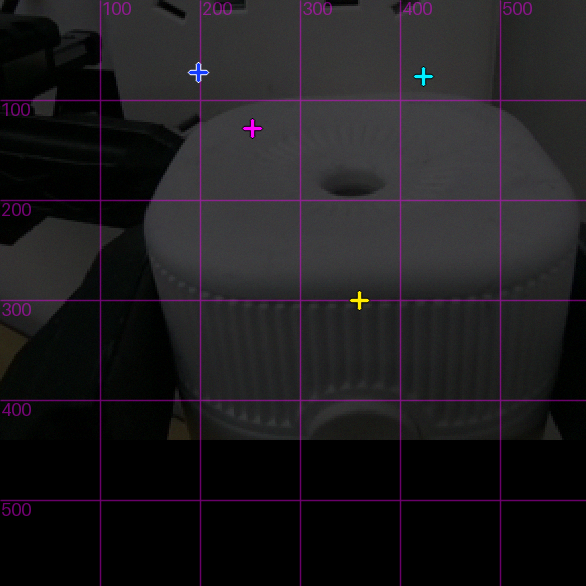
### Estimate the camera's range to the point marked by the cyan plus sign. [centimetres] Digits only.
11.5

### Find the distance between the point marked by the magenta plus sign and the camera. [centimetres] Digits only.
9.6

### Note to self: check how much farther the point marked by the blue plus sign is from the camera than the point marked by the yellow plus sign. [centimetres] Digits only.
6.4

